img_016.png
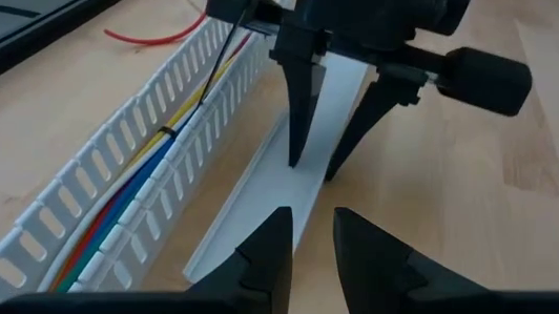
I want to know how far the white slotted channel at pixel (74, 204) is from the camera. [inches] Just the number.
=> 7.4
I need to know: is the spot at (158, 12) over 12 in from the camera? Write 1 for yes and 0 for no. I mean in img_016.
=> 1
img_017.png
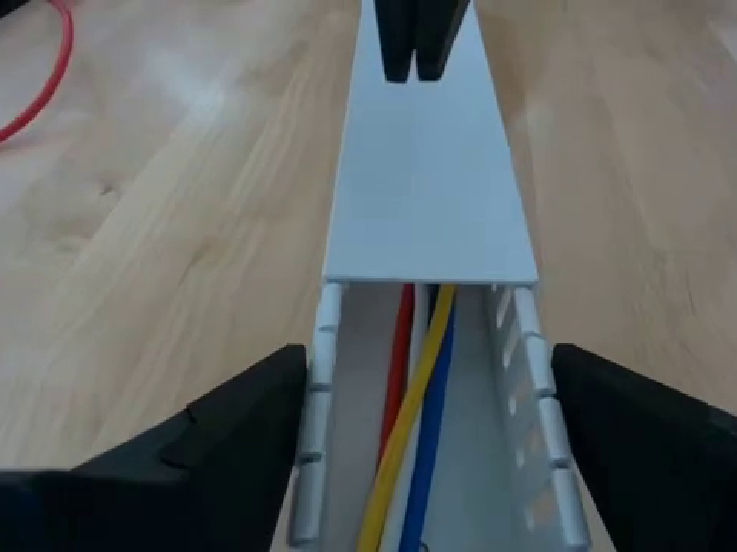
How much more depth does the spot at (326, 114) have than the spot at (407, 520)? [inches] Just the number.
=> 5.2
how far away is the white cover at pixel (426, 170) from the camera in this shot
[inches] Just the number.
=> 5.6
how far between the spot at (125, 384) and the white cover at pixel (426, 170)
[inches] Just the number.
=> 4.4
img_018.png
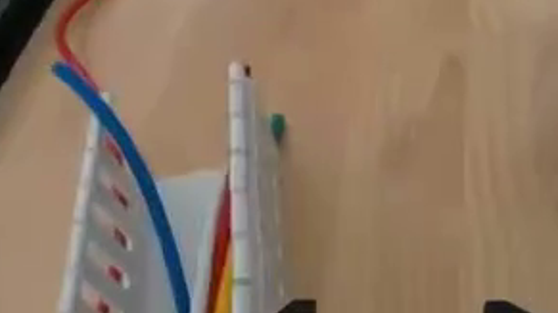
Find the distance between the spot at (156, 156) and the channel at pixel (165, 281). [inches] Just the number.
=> 2.3
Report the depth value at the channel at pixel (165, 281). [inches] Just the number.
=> 8.5
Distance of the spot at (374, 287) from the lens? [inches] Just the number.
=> 7.7
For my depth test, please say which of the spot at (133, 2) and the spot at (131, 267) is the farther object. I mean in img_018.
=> spot at (133, 2)
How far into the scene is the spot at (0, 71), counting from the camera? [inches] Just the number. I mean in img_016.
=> 12.4
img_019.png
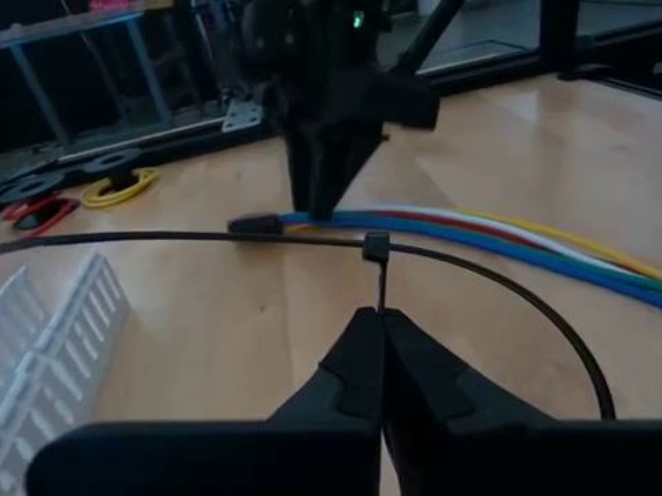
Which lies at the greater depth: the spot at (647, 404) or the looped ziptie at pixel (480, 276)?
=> looped ziptie at pixel (480, 276)
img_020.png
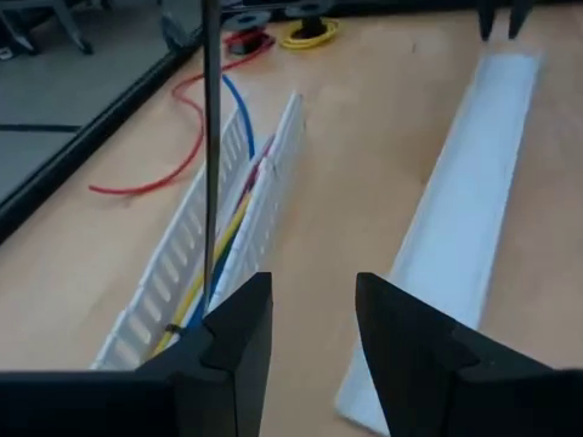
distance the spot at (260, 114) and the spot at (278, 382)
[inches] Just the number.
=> 11.2
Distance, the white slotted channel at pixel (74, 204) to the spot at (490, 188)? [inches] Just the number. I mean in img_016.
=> 10.6
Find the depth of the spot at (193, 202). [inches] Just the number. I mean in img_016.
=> 8.8
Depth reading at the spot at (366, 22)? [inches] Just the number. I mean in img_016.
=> 5.9
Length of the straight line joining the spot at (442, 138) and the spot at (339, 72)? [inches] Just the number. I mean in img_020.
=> 6.7
